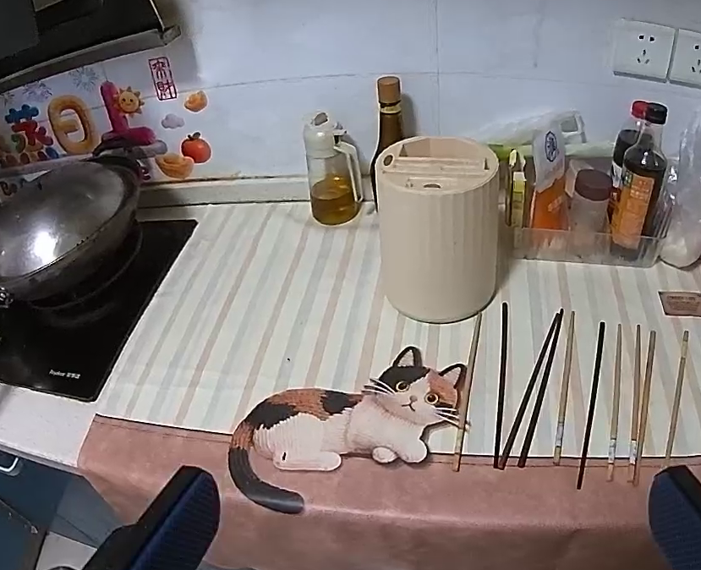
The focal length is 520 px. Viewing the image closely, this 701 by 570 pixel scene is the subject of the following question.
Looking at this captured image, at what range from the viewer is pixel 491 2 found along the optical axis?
0.631 m

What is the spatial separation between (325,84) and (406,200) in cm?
31.8

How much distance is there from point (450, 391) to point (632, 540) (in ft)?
0.921

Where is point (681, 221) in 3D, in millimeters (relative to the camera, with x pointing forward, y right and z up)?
(643, 482, 104)

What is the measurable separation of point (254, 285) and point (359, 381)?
25.0cm

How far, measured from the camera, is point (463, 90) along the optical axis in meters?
0.731

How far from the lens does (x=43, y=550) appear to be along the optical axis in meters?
1.233

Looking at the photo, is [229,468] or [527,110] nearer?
[229,468]

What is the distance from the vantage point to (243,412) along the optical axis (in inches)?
23.89

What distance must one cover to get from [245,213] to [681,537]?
89.6 cm

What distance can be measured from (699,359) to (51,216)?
3.194ft

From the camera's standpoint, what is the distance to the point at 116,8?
2.087ft

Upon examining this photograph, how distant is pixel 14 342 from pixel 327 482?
0.624 metres

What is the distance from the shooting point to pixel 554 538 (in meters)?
0.467

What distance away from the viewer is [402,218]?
0.592m

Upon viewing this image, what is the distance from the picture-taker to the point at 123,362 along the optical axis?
696 mm

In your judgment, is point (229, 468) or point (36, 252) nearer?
point (229, 468)

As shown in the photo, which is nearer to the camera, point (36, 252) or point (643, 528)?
point (643, 528)

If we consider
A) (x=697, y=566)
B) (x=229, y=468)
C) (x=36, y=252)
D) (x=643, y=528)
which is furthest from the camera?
(x=36, y=252)

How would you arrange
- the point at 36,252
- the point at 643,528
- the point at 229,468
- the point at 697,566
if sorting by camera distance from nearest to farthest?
the point at 697,566, the point at 643,528, the point at 229,468, the point at 36,252

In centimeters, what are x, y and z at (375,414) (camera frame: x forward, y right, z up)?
(57.9, 2.6, -14.9)

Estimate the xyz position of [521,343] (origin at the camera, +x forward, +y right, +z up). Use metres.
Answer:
(0.632, 0.219, -0.075)

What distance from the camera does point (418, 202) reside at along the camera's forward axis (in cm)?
56.6
